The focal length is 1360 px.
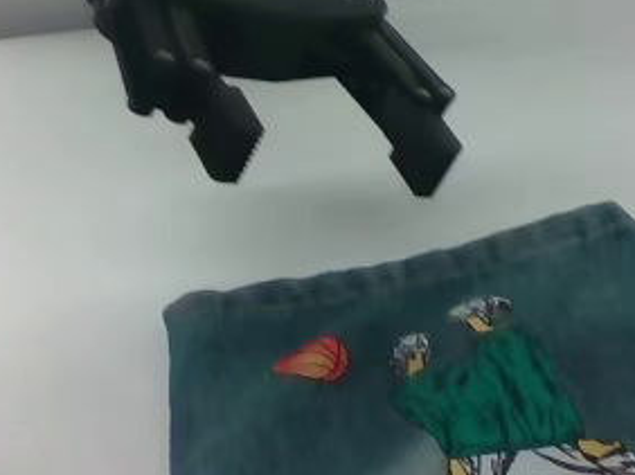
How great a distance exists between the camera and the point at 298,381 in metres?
0.47

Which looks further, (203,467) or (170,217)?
(170,217)

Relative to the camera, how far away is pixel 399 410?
1.465 ft

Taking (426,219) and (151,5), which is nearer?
(151,5)

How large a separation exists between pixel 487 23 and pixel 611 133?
17.0cm

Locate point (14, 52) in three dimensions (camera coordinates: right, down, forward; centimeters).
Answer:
(-17.7, -10.8, 79.0)

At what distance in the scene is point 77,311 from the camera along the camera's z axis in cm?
51.9

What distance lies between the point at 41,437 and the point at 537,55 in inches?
14.83

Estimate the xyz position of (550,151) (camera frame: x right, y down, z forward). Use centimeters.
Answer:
(10.5, -3.8, 61.0)

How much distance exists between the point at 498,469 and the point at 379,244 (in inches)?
5.92

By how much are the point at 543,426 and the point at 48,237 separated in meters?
0.24

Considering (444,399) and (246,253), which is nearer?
(444,399)

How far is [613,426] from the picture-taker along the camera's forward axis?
43.0 centimetres

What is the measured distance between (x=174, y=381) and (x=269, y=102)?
248mm

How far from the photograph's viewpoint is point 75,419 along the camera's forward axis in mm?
457

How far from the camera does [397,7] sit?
2.653 ft

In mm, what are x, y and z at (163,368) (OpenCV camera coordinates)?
(-54, 45, 480)

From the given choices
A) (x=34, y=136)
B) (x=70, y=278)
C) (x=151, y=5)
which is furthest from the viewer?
(x=34, y=136)

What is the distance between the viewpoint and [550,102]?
66.0cm

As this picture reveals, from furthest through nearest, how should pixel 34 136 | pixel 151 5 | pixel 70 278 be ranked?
1. pixel 34 136
2. pixel 70 278
3. pixel 151 5

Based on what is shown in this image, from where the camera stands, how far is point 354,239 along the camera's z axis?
1.808ft

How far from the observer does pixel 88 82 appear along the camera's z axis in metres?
0.73

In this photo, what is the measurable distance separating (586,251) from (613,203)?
3.8 cm
